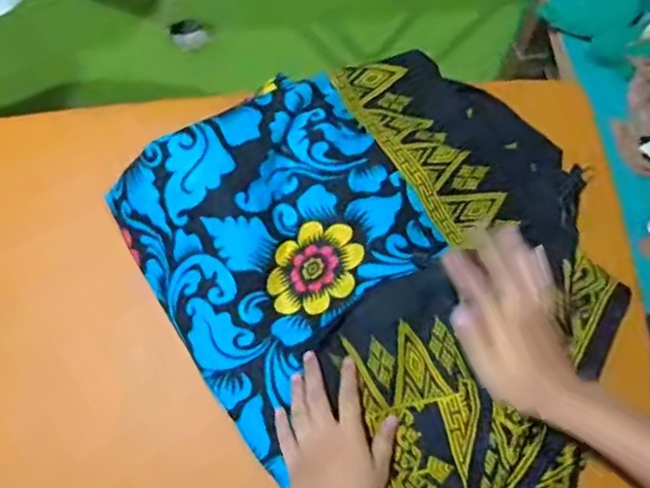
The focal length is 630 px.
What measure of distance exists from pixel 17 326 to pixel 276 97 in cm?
37.4

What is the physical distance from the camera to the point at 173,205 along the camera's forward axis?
566 millimetres

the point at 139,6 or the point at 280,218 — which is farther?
the point at 139,6

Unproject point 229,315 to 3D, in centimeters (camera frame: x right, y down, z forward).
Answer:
(-8.5, 6.5, 56.0)

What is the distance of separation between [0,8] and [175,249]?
466mm

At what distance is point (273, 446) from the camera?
546mm

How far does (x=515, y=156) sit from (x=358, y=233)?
20.4 centimetres

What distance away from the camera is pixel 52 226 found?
2.401 ft

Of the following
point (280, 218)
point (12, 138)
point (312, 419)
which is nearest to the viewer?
point (312, 419)

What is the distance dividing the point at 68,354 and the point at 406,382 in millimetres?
400

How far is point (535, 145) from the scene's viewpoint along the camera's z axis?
65.7 cm

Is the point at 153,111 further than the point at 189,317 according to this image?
Yes

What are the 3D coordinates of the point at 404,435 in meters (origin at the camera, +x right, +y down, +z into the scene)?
(0.069, 0.165, 0.524)

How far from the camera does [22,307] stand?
0.698 metres

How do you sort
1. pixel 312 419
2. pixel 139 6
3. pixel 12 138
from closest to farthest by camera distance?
pixel 312 419 < pixel 12 138 < pixel 139 6

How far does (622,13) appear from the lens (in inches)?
31.24

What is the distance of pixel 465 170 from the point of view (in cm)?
60.5

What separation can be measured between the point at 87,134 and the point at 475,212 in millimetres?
463

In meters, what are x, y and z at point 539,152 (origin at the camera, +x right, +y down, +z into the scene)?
(0.225, -0.095, 0.653)

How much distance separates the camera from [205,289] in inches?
22.16

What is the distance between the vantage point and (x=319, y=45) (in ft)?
3.527

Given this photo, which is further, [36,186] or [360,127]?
[36,186]

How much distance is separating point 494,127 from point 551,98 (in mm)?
67
